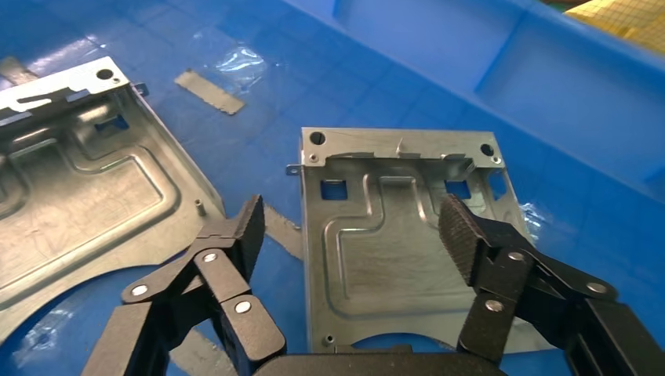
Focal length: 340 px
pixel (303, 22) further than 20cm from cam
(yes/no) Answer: Yes.
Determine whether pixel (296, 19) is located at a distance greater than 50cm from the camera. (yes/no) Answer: No.
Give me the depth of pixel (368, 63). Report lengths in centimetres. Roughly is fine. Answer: 33cm.
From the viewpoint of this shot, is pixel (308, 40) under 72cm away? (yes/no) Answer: Yes.
